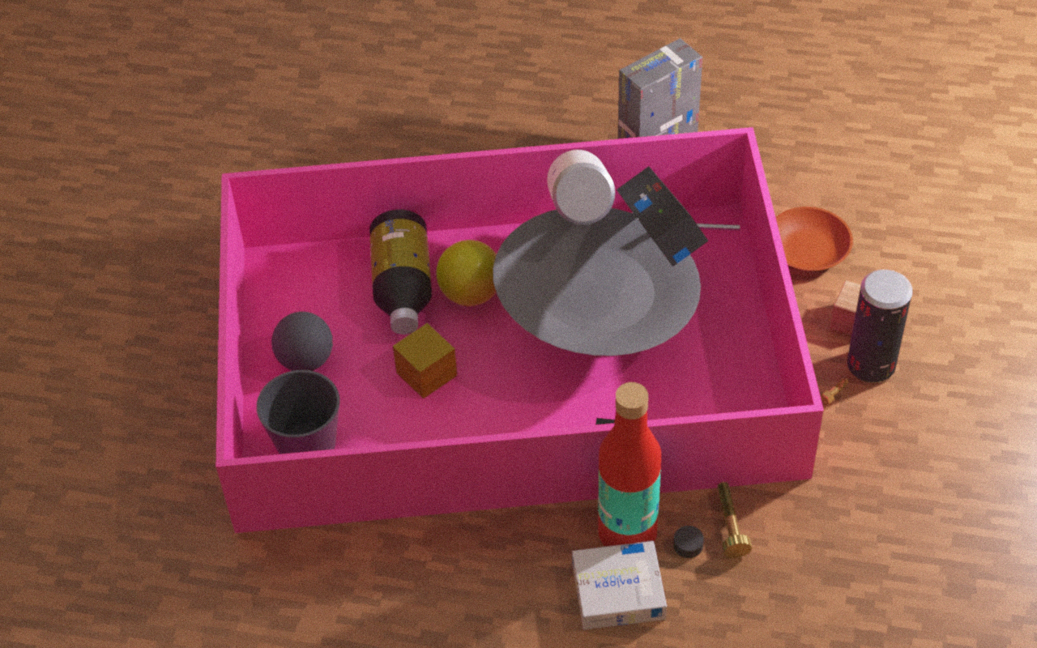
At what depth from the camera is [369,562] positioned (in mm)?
1801

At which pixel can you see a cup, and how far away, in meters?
(300, 411), 1.895 meters

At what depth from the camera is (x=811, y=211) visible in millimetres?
2062

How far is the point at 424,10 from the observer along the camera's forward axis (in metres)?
2.335

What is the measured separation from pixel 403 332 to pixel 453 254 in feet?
0.334

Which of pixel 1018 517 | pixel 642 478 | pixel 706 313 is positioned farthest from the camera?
pixel 706 313

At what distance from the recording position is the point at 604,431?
1749 mm

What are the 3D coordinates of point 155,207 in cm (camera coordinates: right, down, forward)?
(-43.4, -13.9, 212.4)

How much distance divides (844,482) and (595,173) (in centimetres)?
41.3

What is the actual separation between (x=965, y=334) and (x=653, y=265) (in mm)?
354

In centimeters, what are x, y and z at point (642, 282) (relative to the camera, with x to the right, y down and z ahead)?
(13.6, -4.6, 194.2)

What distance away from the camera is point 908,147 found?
214.9 cm

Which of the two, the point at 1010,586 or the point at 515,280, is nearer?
the point at 1010,586

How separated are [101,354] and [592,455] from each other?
23.04 inches

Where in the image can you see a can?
(580, 187)

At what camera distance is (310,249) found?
6.791ft

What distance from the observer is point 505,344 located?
1.971 metres

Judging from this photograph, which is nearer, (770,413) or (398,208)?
(770,413)

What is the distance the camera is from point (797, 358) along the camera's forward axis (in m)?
1.826
